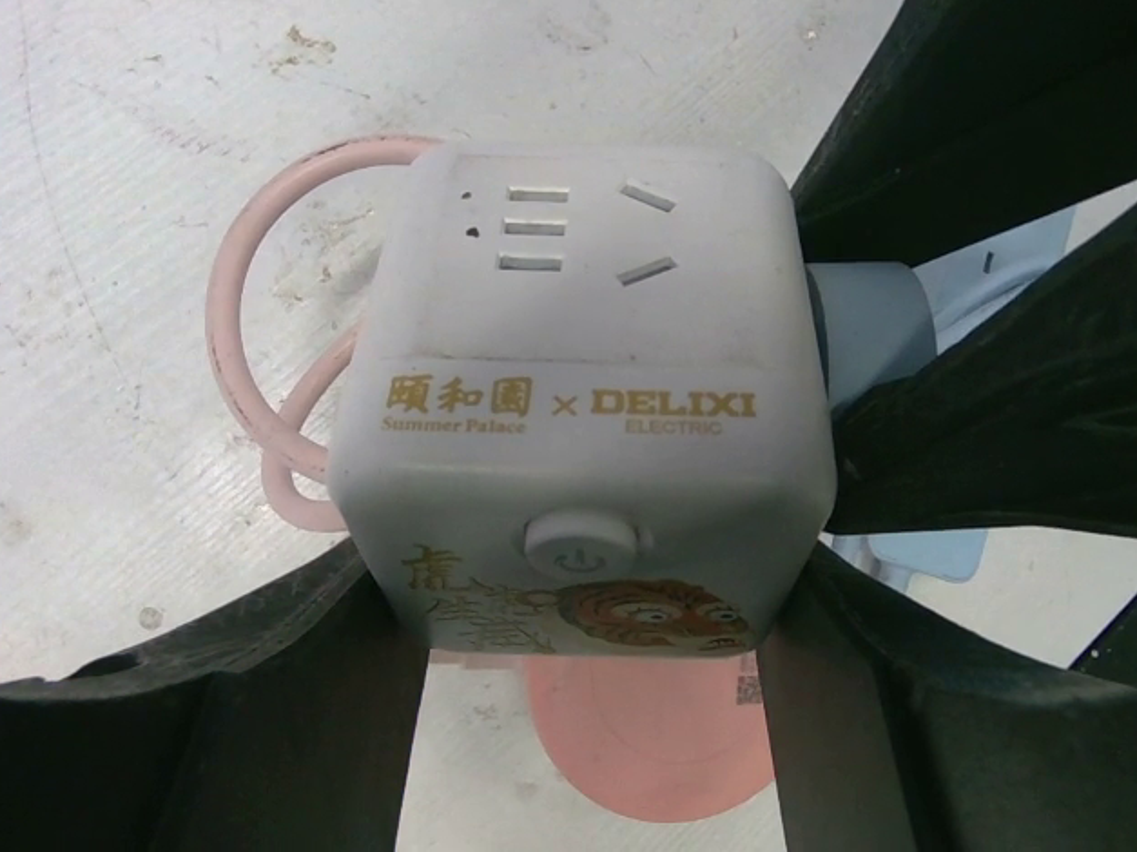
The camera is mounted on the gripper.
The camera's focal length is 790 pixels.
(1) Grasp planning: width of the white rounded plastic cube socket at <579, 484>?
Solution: Around 2.1 inches.
